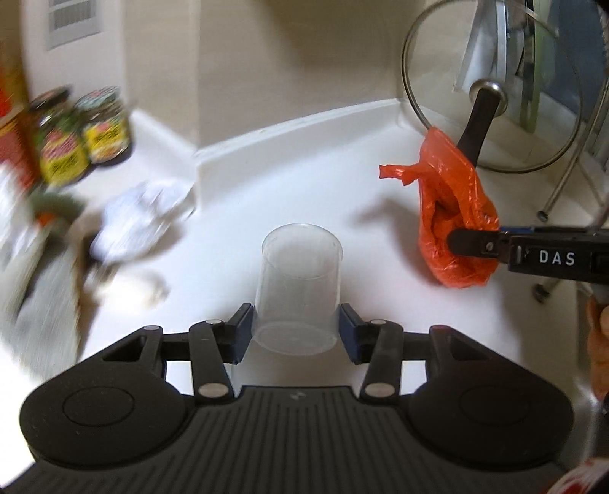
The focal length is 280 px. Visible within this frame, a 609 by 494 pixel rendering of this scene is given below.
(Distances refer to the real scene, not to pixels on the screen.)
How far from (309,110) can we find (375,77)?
157 millimetres

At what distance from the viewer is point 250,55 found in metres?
0.202

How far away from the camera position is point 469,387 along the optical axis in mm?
54

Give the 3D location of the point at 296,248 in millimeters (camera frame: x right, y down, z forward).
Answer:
(-1, 4, 143)

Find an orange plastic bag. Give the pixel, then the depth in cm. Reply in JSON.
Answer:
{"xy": [453, 224], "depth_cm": 18.5}

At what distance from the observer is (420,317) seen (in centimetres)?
20.9

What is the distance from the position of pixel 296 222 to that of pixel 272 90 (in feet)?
0.431

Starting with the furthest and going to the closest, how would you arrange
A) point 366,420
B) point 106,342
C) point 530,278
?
point 530,278 > point 106,342 > point 366,420

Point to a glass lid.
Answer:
[439, 82]

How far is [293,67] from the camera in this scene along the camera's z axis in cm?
24.5

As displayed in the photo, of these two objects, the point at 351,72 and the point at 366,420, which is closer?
the point at 366,420

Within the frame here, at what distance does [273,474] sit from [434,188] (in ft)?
0.627

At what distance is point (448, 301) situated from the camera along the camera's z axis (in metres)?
0.225

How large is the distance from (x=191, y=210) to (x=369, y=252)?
0.171 m

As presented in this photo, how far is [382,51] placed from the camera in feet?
1.115

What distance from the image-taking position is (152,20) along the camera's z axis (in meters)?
0.193

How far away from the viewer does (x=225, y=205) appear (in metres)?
0.268

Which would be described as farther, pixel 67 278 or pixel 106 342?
pixel 106 342

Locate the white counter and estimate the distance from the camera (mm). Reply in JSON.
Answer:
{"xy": [267, 182], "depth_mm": 296}

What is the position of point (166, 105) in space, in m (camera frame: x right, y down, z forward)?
(-0.135, -0.137, 0.242)

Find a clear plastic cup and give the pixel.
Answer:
(299, 287)
